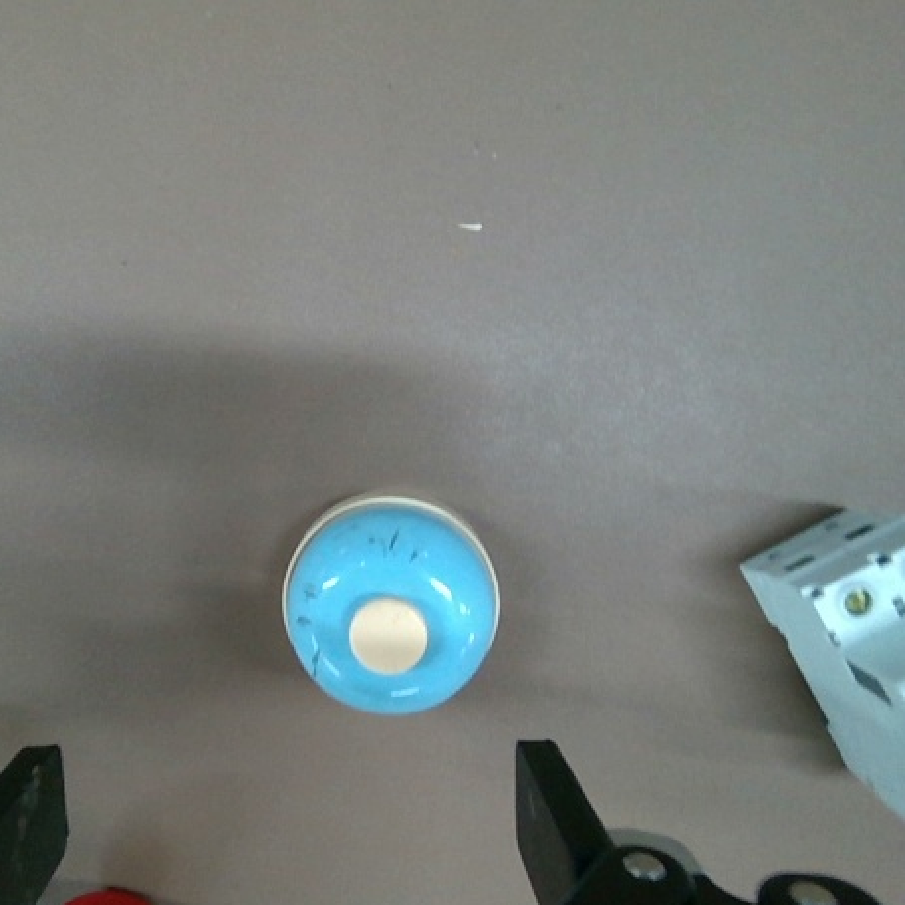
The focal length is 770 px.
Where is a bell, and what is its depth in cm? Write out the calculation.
Position in the image: (389, 632)
Edge pixels: (390, 495), (390, 713)
Size in the image = 713 - 495 = 218 px
Physical size ≈ 6.0 cm
Depth = focal length × physical size / size in the image = 770 × 6.0 / 218 = 21.2 cm
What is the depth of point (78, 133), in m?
0.227
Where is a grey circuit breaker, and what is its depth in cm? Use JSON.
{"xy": [884, 661], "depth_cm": 17.5}
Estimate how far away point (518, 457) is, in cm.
22.8
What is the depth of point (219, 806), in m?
0.247
